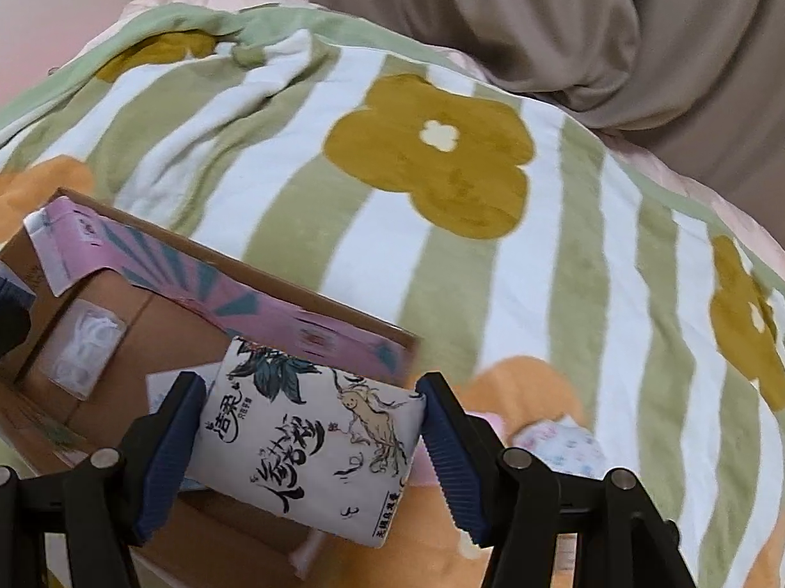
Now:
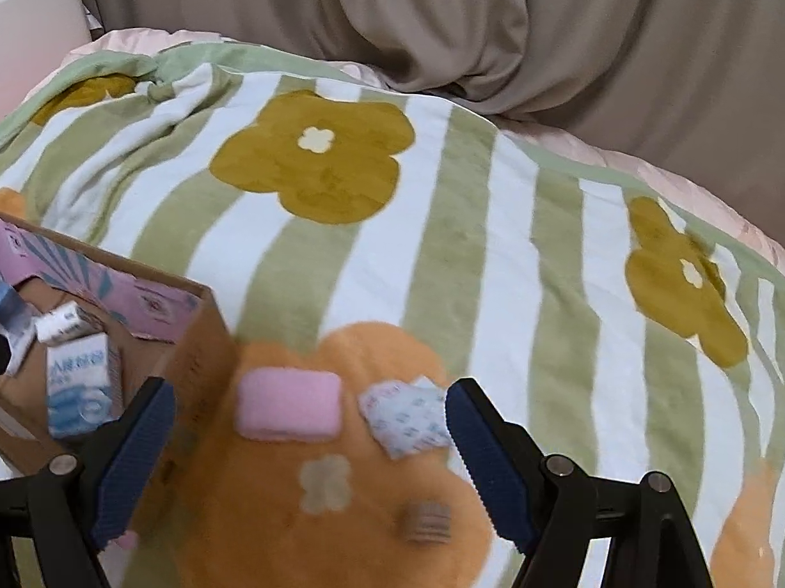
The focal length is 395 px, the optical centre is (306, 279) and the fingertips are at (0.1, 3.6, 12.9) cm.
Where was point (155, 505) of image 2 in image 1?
[294, 554]
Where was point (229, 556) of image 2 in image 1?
out of view
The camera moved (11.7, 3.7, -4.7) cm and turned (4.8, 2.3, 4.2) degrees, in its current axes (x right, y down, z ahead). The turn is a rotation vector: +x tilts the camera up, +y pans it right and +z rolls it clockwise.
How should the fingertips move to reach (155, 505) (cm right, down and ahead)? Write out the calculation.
Same point in image 1: (294, 554)
Lens distortion: too large to triangulate
Depth by eye ≈ 23.1 cm
Right of the camera ≈ -10.7 cm
Down from the camera ≈ 16.0 cm
From the fingertips = (right, down, depth) - fingertips = (-10.7, 16.0, 23.1) - (0.1, 3.6, 12.9) = (-10.8, 12.4, 10.2) cm
Between the fingers? no
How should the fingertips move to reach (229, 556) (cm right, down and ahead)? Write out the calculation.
Same point in image 1: out of view, so can't triangulate
Depth by eye ≈ 22.5 cm
Right of the camera ≈ -5.5 cm
Down from the camera ≈ 19.6 cm
From the fingertips = (right, down, depth) - fingertips = (-5.5, 19.6, 22.5) - (0.1, 3.6, 12.9) = (-5.6, 16.0, 9.6) cm
Between the fingers? no
